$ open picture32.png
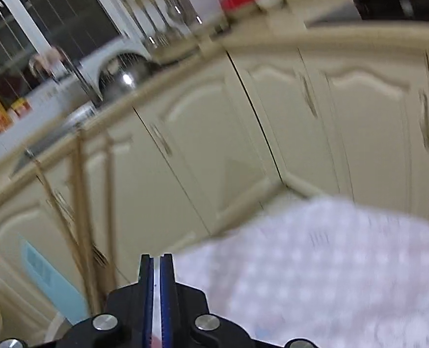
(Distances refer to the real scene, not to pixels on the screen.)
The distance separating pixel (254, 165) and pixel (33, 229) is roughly 97.2 cm.
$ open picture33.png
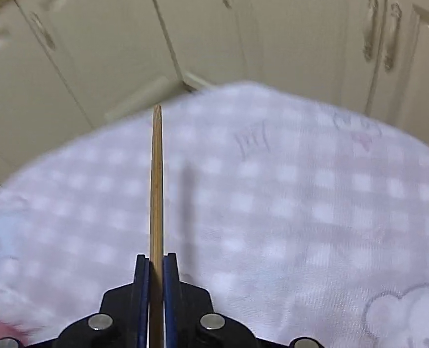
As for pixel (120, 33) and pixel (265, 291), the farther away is pixel (120, 33).
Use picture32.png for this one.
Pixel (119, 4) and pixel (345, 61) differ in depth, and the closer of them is pixel (345, 61).
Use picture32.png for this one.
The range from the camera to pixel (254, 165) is 137.0 cm.
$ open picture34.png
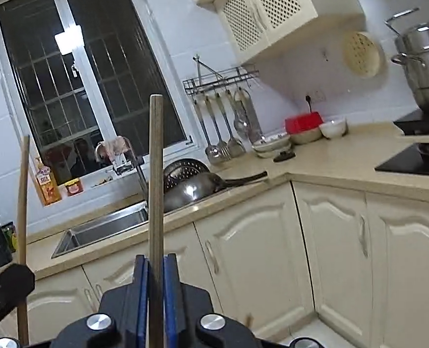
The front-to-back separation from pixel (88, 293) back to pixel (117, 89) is 64.1 cm.
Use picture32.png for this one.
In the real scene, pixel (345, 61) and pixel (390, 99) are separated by 14.6 cm, point to point.
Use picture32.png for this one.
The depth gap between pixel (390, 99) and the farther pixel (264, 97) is 50.8 cm.
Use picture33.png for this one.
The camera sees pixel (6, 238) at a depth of 18.6 cm.
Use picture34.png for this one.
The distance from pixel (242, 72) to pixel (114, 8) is 85.6 cm.
